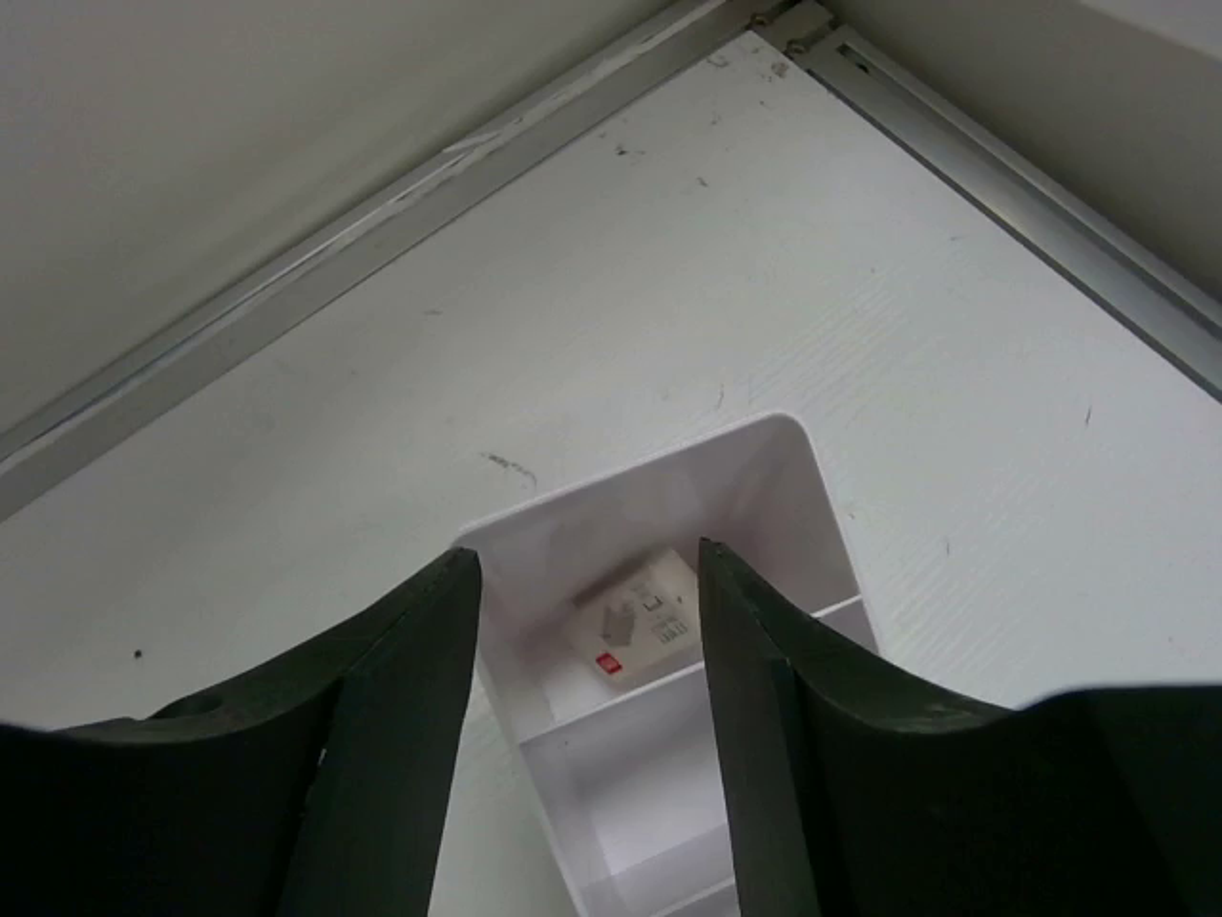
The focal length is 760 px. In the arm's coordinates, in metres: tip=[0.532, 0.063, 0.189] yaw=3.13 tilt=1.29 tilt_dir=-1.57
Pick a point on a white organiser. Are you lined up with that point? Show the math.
White organiser: pixel (621, 763)
Where the gripper would land, going straight down: (601, 613)
Gap right in the image ≈ 0.000 m
Gap up in the image ≈ -0.031 m
Image right, in the arm's axes = (cos(yaw), sin(yaw)) = (cos(3.13), sin(3.13)) = (-1.000, 0.012)
Image up, in the arm's axes = (-sin(yaw), cos(yaw)) = (-0.012, -1.000)
Move = gap right × image right + gap up × image up = 0.000 × (-1.000, 0.012) + (-0.031) × (-0.012, -1.000) = (0.000, 0.031) m
Goal = tip + move = (0.532, 0.063) + (0.000, 0.031) = (0.532, 0.094) m
Length of the move = √(0.000² + 0.031²) = 0.031 m
Lined up (within 0.02 m)? 0.031 ≥ 0.02, so no
